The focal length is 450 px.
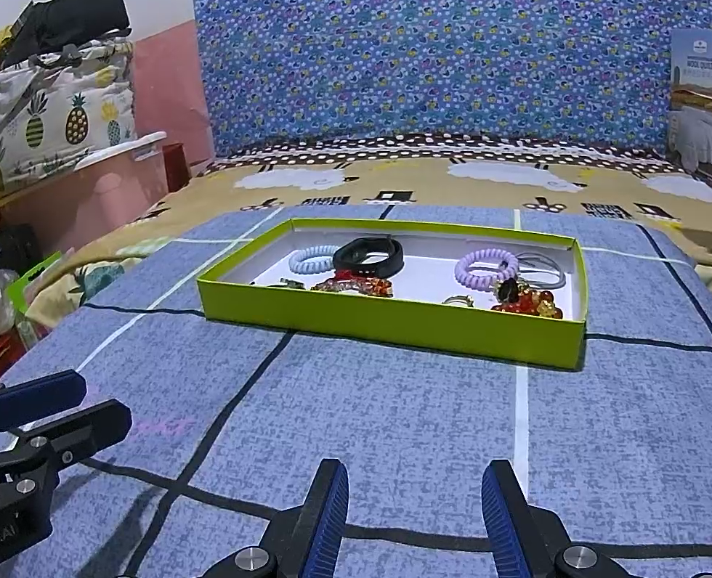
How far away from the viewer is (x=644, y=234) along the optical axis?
43.6 centimetres

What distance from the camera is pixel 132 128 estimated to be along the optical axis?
118.2 cm

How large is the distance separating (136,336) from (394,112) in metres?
1.344

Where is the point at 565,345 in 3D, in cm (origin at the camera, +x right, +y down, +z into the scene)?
(12.0, 3.0, 23.7)

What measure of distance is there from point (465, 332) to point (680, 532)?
164mm

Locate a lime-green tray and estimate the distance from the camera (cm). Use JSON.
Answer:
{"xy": [386, 324], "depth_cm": 27.9}

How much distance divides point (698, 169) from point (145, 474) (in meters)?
1.532

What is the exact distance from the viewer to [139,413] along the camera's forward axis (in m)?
0.248

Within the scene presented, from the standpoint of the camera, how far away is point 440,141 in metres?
1.424

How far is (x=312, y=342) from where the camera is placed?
0.296 meters

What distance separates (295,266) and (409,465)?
24.4 centimetres

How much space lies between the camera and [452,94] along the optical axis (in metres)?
1.400

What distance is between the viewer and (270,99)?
5.003ft

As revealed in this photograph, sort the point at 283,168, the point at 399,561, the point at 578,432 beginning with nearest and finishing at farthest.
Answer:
the point at 399,561, the point at 578,432, the point at 283,168

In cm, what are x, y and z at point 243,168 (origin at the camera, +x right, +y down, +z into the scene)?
(-35.5, -38.3, 133.8)

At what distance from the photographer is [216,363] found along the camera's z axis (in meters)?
0.285

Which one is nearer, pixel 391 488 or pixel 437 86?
pixel 391 488

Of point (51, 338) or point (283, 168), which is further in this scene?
point (283, 168)
